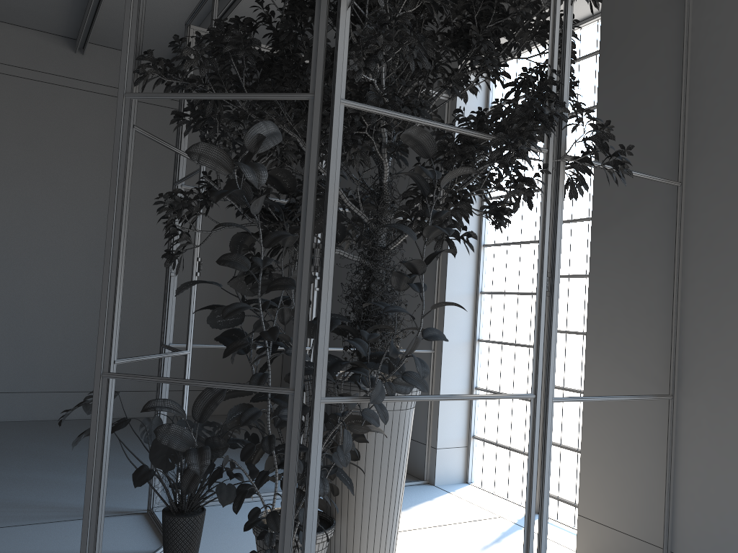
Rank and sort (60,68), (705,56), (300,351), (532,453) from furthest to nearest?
(60,68) > (705,56) > (532,453) > (300,351)

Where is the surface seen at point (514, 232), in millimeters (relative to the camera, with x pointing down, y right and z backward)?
(-372, 1225, -5365)

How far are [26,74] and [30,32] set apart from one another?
481 millimetres

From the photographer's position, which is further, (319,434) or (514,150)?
(514,150)

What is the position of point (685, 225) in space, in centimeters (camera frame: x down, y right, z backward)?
(-27, 169, -340)

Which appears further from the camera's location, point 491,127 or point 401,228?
point 491,127

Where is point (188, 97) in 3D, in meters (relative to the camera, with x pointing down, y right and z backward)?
(-0.69, -0.70, -2.47)

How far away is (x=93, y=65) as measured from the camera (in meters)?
7.39

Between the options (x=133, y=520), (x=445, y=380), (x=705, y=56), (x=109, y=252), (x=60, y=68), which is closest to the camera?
(x=109, y=252)

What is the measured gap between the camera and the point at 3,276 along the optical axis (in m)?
6.92

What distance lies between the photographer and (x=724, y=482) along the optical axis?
312 centimetres

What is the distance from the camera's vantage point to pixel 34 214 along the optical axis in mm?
7078

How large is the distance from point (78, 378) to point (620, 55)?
642cm

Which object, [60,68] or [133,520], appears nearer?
[133,520]

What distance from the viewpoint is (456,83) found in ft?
11.0

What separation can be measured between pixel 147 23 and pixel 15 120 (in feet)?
5.99

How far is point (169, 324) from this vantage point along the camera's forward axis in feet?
14.6

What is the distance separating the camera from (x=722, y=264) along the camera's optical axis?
10.5 ft

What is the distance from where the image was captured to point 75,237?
7.28 m

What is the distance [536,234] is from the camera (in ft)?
16.9

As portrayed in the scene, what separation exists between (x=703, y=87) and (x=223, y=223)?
2.64m

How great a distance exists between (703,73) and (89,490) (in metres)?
3.54

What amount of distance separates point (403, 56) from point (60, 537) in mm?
3373
